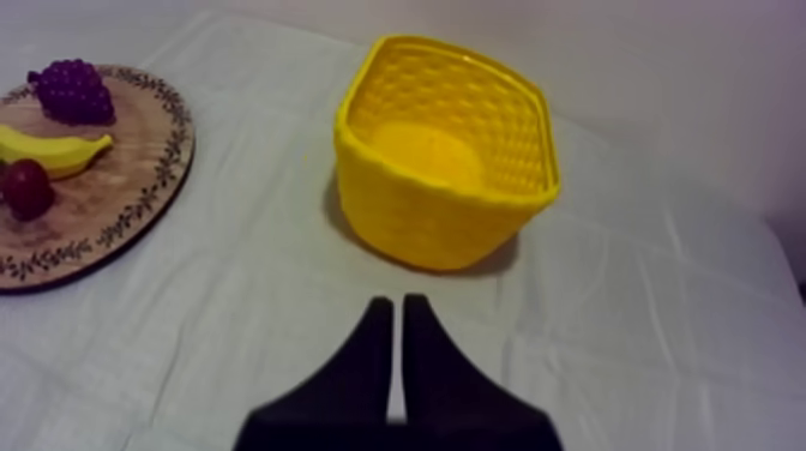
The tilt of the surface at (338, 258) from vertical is 90°.
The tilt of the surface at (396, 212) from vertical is 9°.
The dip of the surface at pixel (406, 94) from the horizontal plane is 82°.
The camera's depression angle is 48°.
